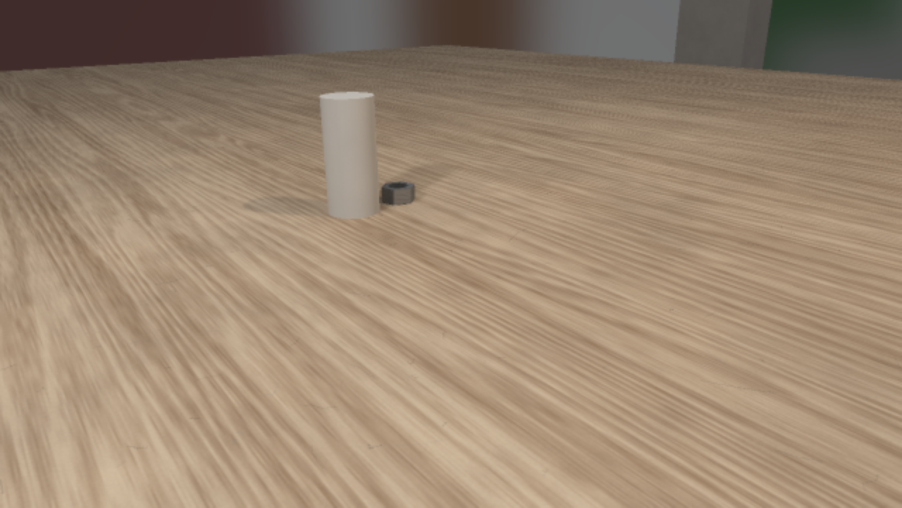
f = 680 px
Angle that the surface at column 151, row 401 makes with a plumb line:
90 degrees
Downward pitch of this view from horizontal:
21 degrees
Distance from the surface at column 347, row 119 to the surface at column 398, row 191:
5 centimetres
